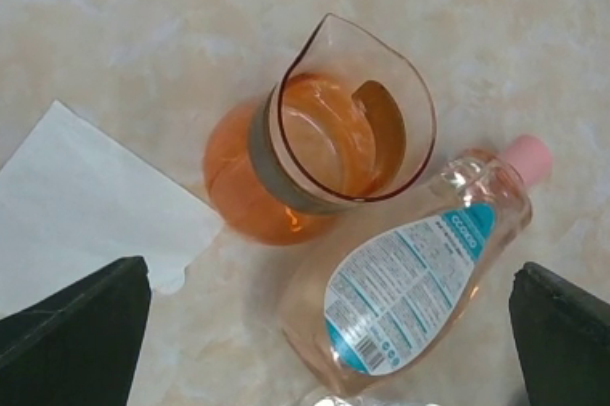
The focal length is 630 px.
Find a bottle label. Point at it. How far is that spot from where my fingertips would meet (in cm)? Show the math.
Where the fingertips would meet: at (325, 279), depth ≈ 14.9 cm
Bottle label: at (394, 294), depth ≈ 33.9 cm
Ahead = object depth − fingertip depth = 33.9 − 14.9 = 19.0 cm
Right of the fingertips ≈ 3.8 cm
Down from the fingertips ≈ 3.3 cm
Total distance = √(ahead² + right² + down²) = √(19.0² + 3.8² + 3.3²) = 19.7 cm
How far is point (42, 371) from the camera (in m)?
0.097
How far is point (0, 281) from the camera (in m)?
0.322
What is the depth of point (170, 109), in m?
0.365
